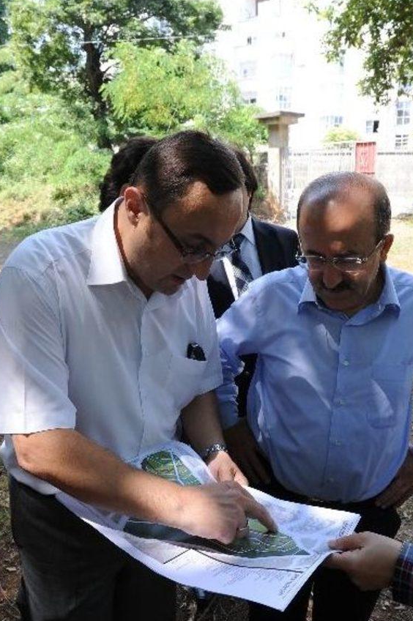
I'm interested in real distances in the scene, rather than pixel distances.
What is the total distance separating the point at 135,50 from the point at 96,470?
45.7ft

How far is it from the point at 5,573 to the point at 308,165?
13176 millimetres

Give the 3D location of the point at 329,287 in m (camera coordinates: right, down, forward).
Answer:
(0.36, -0.07, 1.63)

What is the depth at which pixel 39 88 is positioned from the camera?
1653 cm

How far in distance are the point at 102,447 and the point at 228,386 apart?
2.48 ft

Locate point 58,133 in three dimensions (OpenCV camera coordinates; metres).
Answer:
(-4.24, -5.05, 15.87)

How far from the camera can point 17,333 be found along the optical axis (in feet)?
3.93

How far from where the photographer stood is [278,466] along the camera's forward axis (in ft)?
6.02

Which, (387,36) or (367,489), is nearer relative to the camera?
(367,489)

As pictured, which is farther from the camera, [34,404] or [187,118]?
[187,118]

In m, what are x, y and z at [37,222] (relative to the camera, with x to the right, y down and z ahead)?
(-4.60, -2.40, 15.06)

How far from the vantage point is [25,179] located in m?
16.4

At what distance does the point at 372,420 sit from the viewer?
169 cm

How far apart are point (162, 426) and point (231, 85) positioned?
1382 centimetres

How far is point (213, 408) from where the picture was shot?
170 centimetres

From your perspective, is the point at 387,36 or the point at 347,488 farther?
the point at 387,36

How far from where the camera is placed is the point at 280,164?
1330 centimetres

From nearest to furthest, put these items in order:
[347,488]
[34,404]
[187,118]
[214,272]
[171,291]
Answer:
[34,404], [171,291], [347,488], [214,272], [187,118]

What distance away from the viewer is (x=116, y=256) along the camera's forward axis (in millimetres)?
1342

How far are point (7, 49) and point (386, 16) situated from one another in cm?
1144

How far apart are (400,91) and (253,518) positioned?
11.7 m

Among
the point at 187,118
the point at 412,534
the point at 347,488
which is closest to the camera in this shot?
the point at 347,488

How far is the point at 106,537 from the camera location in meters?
1.29
